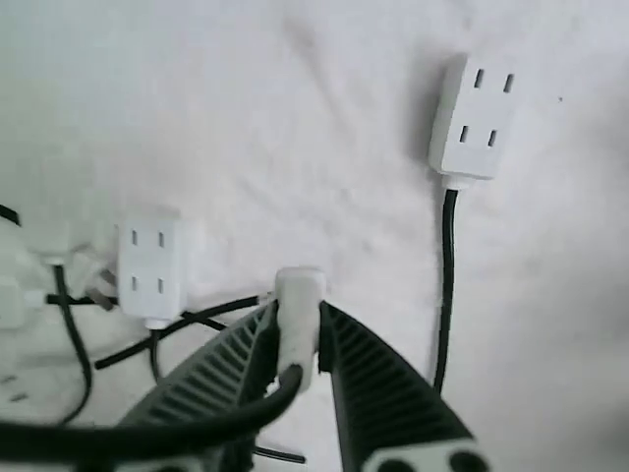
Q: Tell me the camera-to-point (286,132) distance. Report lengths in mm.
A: roughly 209 millimeters
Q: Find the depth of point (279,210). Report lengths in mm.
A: roughly 218 millimeters
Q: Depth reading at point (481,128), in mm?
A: roughly 189 millimeters
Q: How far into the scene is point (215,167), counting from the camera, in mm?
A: roughly 213 millimeters
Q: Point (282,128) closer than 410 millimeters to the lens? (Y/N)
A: Y
